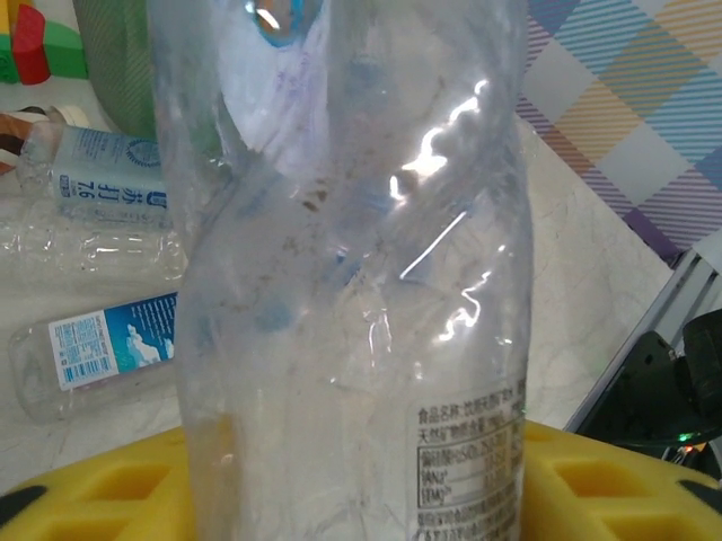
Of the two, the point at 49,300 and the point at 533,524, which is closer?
the point at 533,524

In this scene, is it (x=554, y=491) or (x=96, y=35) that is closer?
(x=554, y=491)

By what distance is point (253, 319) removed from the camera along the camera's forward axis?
0.06m

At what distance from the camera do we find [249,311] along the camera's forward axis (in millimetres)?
64

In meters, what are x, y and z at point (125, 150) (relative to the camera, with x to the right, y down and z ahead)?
(-0.161, -0.086, 0.310)

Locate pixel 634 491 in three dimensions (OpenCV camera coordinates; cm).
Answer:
(4.2, 3.3, 6.5)

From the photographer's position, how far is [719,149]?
0.56 meters

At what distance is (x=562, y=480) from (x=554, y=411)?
14.90 inches

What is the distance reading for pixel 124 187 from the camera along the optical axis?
302 millimetres

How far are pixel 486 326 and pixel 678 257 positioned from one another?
0.71 m

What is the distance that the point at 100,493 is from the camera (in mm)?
68

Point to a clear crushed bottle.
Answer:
(350,260)

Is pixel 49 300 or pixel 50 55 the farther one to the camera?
pixel 50 55

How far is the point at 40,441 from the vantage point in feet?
0.84

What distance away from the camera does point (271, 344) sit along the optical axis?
62 mm

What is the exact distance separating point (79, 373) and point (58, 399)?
0.02m

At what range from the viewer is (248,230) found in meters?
0.07

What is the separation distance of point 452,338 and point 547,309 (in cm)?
44.1
